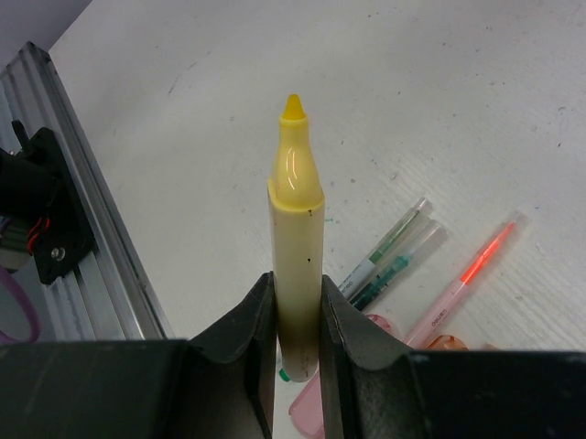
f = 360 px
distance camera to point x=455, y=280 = 21.1 cm.
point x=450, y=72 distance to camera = 25.0 cm.
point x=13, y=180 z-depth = 34.0 cm.
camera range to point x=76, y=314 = 33.6 cm.
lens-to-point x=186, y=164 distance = 33.4 cm.
